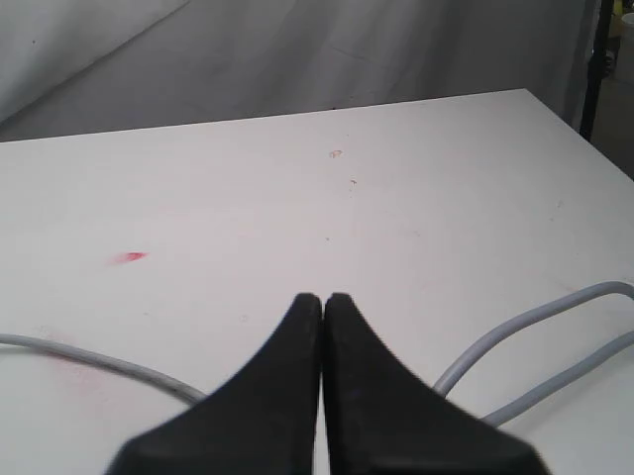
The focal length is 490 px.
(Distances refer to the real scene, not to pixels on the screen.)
Question: Between point (58,75) and point (388,23), how far is it? Use a full sentence.
Answer: A straight line from point (388,23) to point (58,75) would be 59.6 centimeters long.

Question: Between point (179,289) and point (456,94), how far is it? Use a full sentence.
Answer: A straight line from point (456,94) to point (179,289) would be 74.8 centimeters long.

Question: Between point (159,342) and point (100,448), how far is it? Use a full sentence.
Answer: A straight line from point (100,448) to point (159,342) would be 7.9 centimeters long.

Question: Where along the depth axis is point (58,75), counting from the camera? Use a full sentence.
Answer: The distance from the camera to point (58,75) is 87.4 centimeters.

Question: Guess how far point (456,94) is from the lens. Use a full sentence.
Answer: From the viewpoint of this photo, point (456,94) is 96.5 centimeters away.

Question: Checking: how far is point (100,448) from my camera right now? Use a full sentence.
Answer: Along the camera's viewing axis, point (100,448) is 29.1 centimeters out.

Question: Estimate depth: point (179,289). Use a full sentence.
Answer: In camera coordinates, point (179,289) has a depth of 39.9 centimeters.

